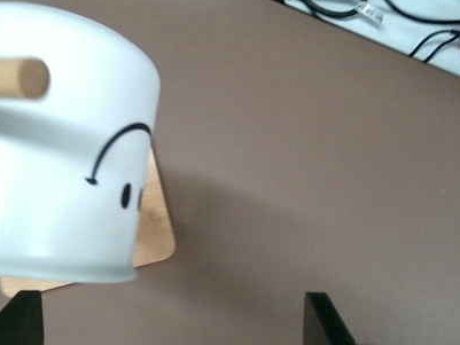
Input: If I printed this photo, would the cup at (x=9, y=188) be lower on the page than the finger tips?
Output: No.
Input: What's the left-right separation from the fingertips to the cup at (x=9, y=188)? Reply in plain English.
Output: Looks like 4.6 cm left.
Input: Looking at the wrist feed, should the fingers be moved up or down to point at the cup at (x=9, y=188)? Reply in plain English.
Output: I'd say up.
